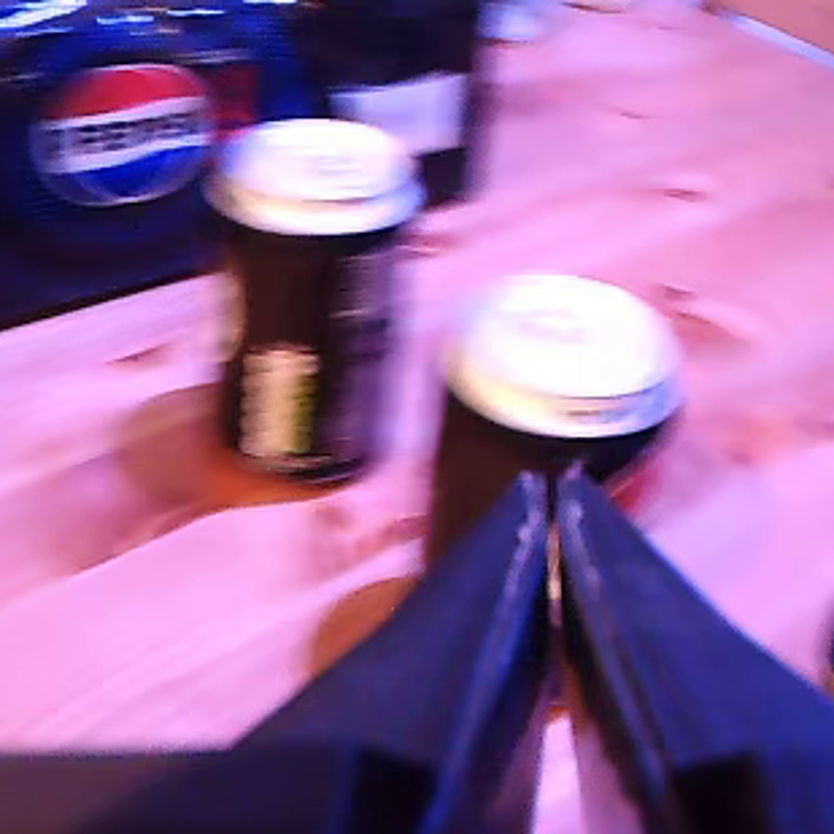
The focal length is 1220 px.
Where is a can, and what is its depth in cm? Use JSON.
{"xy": [314, 198], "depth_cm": 37.1}
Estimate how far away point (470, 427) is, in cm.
31.4
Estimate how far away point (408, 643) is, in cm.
7.9
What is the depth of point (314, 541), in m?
0.403
